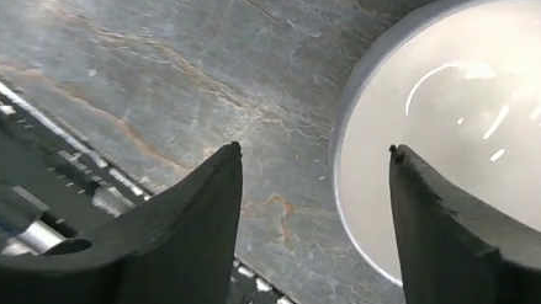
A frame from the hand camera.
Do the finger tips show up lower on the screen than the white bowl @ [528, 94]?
Yes.
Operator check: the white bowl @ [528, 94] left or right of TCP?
Looks like right.
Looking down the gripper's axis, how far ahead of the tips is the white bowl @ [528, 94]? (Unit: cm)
Estimated 4.5 cm.
